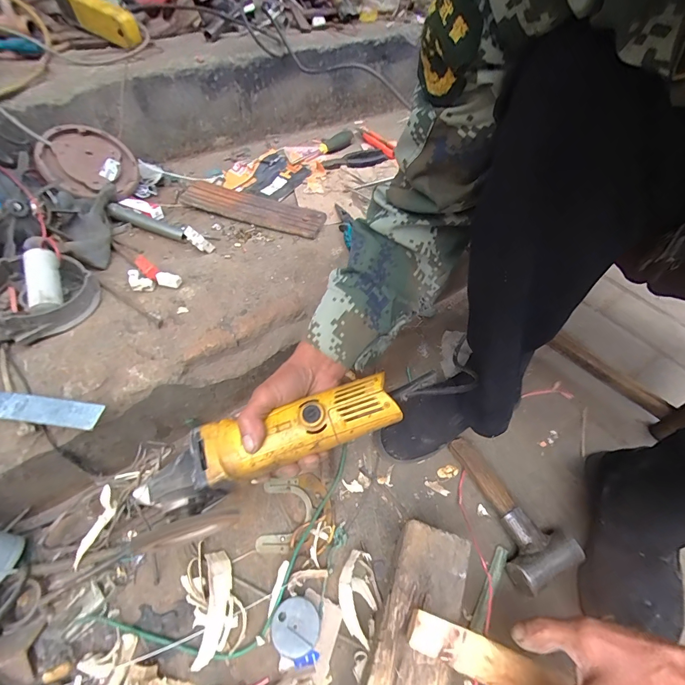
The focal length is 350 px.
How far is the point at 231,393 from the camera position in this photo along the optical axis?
1.791 feet

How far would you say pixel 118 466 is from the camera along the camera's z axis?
50.2cm

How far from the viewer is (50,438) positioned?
411 millimetres

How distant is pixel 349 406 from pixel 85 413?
0.977ft

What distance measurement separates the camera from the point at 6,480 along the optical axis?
0.404 meters

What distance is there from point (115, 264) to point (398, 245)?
456 millimetres

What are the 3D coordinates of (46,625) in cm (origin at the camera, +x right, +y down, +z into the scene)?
(-33.1, 31.6, 39.5)

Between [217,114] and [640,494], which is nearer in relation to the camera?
[640,494]

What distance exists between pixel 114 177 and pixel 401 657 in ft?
2.704

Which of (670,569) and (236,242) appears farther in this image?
(236,242)

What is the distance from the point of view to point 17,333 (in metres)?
0.440

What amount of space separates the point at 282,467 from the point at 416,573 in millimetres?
190

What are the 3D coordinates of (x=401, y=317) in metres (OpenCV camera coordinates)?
(0.076, -0.032, 0.450)

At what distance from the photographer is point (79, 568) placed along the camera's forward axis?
425mm

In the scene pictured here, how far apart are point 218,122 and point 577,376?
0.924m

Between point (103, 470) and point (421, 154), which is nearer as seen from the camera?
point (421, 154)

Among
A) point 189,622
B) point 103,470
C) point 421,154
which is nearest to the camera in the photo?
point 421,154

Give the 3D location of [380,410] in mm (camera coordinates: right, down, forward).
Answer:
(38, 68, 355)

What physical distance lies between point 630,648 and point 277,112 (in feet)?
3.464

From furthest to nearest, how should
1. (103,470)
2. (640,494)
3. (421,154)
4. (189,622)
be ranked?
(103,470) > (189,622) > (640,494) > (421,154)

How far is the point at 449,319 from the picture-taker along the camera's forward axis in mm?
784

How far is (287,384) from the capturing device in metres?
0.365

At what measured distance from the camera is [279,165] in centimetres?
76.0
